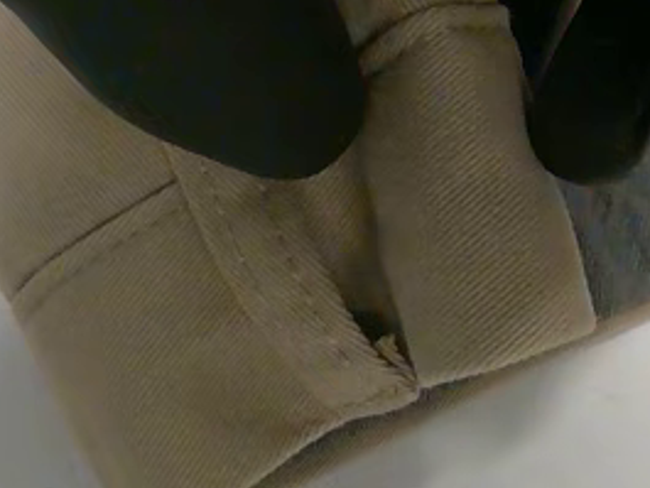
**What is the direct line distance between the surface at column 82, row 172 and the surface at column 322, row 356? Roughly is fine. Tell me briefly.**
About 42 millimetres, straight-line.

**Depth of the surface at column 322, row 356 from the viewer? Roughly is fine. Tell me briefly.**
Around 119 millimetres.

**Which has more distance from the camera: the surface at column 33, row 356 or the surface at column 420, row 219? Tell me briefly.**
The surface at column 33, row 356 is the farther one.

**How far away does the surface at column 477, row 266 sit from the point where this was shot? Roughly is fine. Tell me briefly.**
Depth: 111 millimetres.

